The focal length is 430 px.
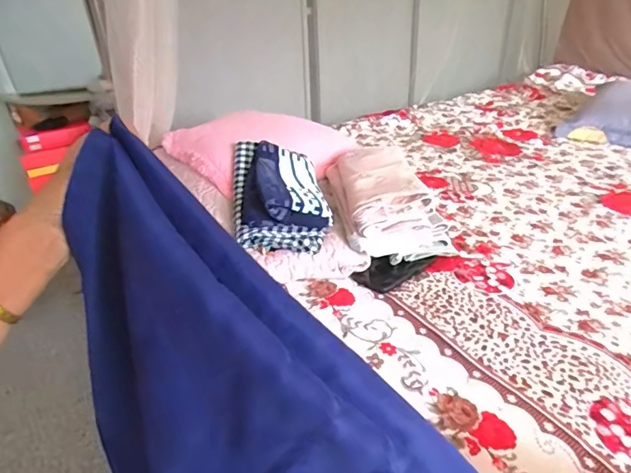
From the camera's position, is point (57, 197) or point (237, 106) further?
point (237, 106)

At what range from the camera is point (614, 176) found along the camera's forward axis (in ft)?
3.53

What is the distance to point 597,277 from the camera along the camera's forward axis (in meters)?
0.73

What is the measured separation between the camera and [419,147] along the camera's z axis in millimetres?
1297

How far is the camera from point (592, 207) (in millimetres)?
943

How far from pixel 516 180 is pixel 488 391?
2.294ft

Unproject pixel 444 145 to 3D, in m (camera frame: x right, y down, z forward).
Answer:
(0.393, -0.276, 1.302)

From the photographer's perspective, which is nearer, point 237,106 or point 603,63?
point 237,106

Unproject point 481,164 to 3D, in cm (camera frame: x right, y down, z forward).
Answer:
(45.4, -19.7, 116.9)

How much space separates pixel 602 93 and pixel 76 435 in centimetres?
185.8

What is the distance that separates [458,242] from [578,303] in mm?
230

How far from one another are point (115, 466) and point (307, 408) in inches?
10.87

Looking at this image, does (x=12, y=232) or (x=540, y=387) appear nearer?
(x=12, y=232)

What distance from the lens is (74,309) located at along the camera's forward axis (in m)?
1.43

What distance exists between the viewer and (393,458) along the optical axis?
276 mm

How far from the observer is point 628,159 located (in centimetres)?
116.8

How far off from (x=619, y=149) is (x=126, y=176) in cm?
138.6

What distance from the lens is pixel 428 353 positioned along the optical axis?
588 mm

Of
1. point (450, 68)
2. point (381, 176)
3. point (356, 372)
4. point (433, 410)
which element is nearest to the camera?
point (356, 372)

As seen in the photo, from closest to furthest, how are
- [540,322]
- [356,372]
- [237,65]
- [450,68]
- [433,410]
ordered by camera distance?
[356,372], [433,410], [540,322], [237,65], [450,68]

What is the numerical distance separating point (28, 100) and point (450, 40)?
4.934ft

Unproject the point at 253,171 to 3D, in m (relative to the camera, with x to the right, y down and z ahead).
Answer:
(-0.118, -0.124, 0.819)

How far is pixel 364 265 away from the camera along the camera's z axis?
733 mm
